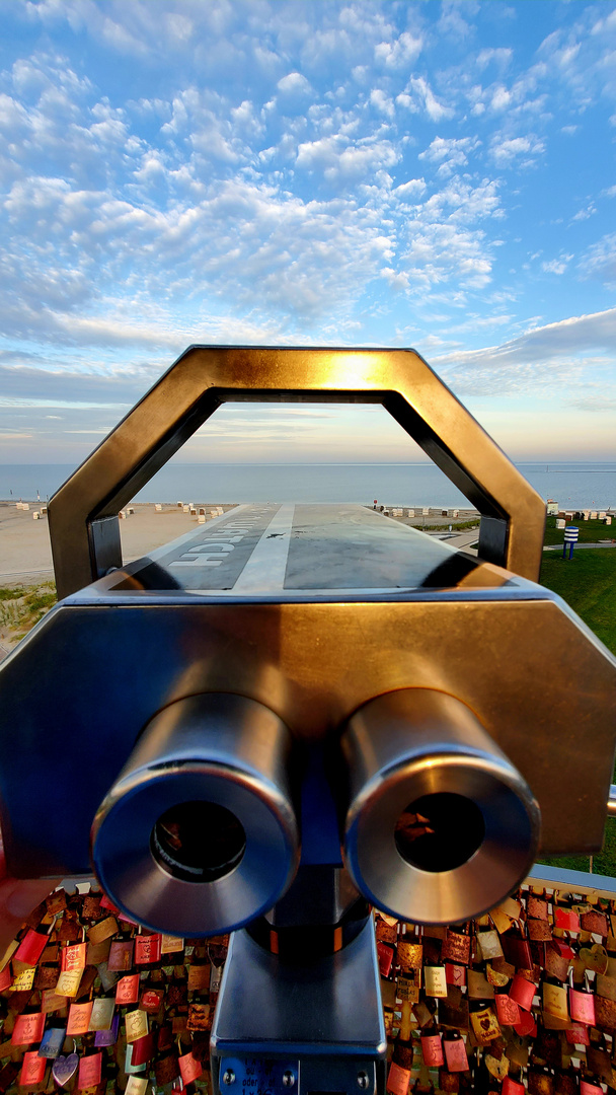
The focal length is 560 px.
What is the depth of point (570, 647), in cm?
21.7
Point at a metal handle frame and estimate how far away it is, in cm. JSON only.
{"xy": [302, 385], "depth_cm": 27.3}
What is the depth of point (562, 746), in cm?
22.2
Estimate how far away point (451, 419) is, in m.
0.28
